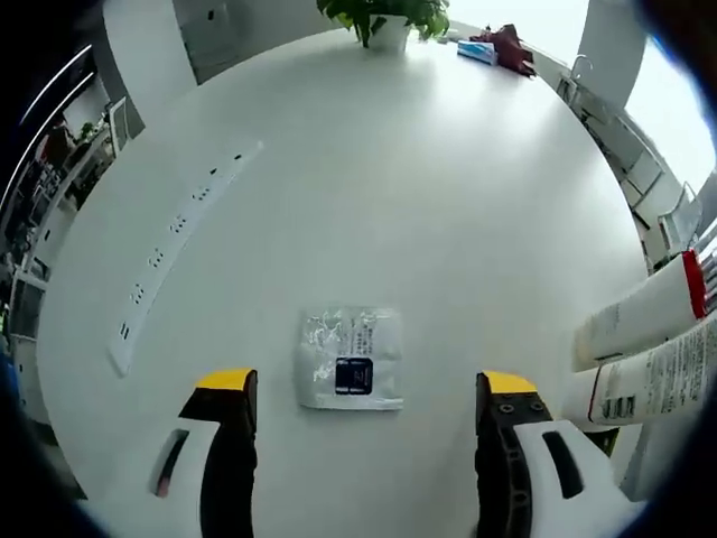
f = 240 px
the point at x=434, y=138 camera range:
230mm
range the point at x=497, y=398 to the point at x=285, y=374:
118mm
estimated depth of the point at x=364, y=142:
225mm
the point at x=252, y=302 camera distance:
152mm
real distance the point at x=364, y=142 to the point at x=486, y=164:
134mm
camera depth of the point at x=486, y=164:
213mm
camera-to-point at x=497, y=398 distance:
71mm
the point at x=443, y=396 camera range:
124mm
